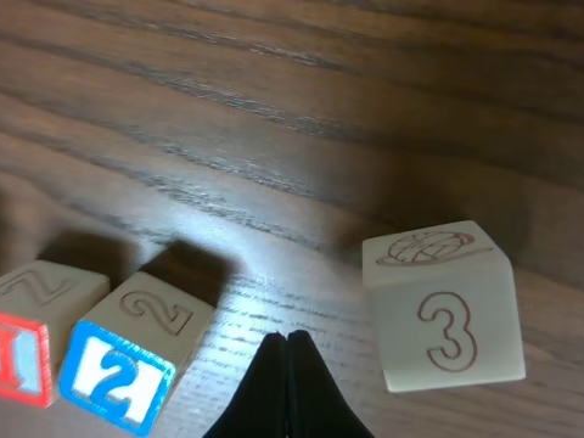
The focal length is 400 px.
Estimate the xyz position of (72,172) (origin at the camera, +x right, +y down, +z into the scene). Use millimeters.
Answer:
(-69, -15, 121)

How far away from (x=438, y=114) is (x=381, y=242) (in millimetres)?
36

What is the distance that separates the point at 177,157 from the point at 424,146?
6.8 centimetres

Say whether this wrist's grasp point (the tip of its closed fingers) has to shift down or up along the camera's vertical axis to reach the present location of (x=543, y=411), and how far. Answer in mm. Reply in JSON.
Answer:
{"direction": "down", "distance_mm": 24}

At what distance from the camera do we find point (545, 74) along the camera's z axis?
9.4 centimetres

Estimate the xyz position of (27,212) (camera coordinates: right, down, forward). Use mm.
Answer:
(-88, -2, 128)

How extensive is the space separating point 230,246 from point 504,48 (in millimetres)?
88

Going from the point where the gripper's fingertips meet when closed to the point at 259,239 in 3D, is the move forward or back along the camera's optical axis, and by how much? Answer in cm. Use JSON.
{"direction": "forward", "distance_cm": 2.3}

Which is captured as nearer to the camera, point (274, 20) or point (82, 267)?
point (274, 20)

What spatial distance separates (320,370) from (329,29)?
0.079 meters

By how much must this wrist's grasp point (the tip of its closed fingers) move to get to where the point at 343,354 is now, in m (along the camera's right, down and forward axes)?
(0.019, 0.008, 0.030)

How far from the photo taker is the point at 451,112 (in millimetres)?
99

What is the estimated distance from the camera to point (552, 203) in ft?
0.334

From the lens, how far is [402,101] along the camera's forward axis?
0.100m

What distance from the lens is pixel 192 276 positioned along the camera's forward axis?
125mm

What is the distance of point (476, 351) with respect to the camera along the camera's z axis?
82mm

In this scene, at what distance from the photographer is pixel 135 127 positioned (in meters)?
0.113

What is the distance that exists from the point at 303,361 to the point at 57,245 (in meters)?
0.098

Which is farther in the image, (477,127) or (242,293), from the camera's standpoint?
(242,293)

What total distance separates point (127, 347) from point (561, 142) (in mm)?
120

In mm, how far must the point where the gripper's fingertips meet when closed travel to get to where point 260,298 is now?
31

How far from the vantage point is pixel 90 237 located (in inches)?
4.99

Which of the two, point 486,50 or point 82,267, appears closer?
point 486,50

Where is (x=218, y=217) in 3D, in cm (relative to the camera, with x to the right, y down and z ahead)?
(-2.2, -0.1, 11.7)

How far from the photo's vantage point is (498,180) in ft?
0.336
